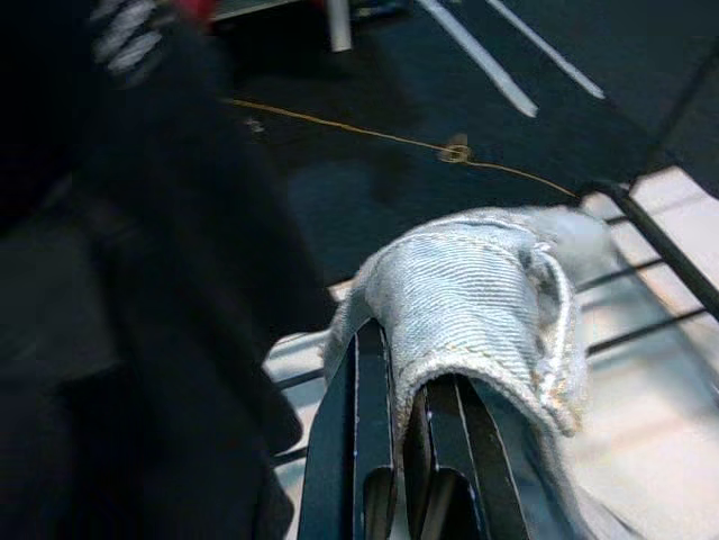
Q: how far between the pale grey garment near [471, 304] and pixel [360, 399]
Measure in centimeters. Roughly is fine. Number only.
A: 3
Q: Tell me the distance from the camera to the pale grey garment near [471, 304]. Measure in centimeters. Roughly is fine. Number only.
A: 9
Q: I want to know how far pixel [434, 340] is from pixel [493, 505]. Measure in centimeters. Roughly is fine. Number only.
A: 3
Q: Taking depth into account, what's the distance between pixel [499, 486] and pixel [383, 381]? Measure in centimeters. Roughly is fine. Number only.
A: 2
Q: Based on this photo, what's the distance between pixel [475, 389] and pixel [485, 502]? Measure in centimeters. Roughly is fine. Number only.
A: 2
